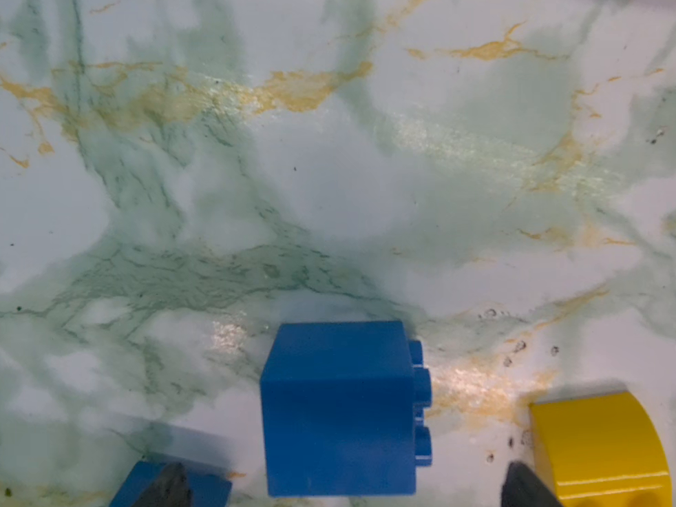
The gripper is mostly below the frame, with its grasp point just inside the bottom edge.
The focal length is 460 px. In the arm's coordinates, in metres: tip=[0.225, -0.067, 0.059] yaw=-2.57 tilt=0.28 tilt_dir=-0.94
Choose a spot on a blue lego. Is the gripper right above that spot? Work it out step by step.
Blue lego: at (340, 407)
Spot straight below the gripper: (338, 417)
Error right in the picture ≈ 0.000 m
Error up in the picture ≈ 0.002 m
Picture right, in the arm's axes = (cos(yaw), sin(yaw)) = (cos(-2.57), sin(-2.57)) = (-0.841, -0.541)
Picture up, in the arm's axes = (-sin(yaw), cos(yaw)) = (0.541, -0.841)
Move = error right × picture right + error up × picture up = 0.000 × (-0.841, -0.541) + 0.002 × (0.541, -0.841) = (0.001, -0.002) m
Target = tip + move = (0.225, -0.067) + (0.001, -0.002) = (0.226, -0.069) m
Length of the move = √(0.001² + (-0.002)²) = 0.002 m
Lined up (within 0.02 m)? 0.002 < 0.02, so yes
